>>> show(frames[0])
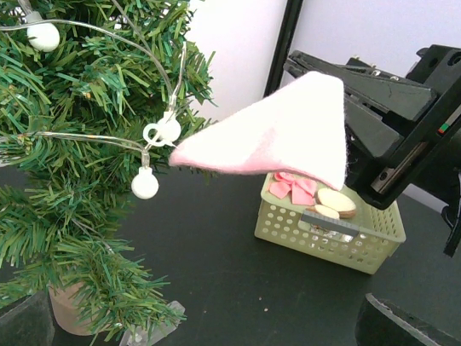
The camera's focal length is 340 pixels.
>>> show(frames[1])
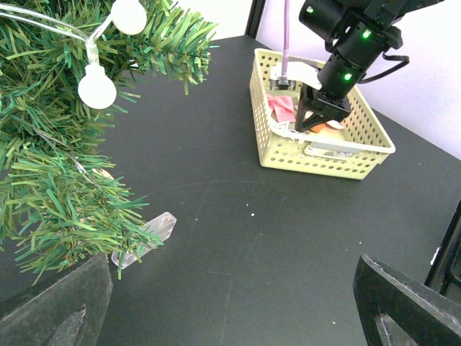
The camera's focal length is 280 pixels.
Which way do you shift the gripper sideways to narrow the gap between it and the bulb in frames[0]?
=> Left
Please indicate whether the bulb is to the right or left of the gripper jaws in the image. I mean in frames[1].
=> Left
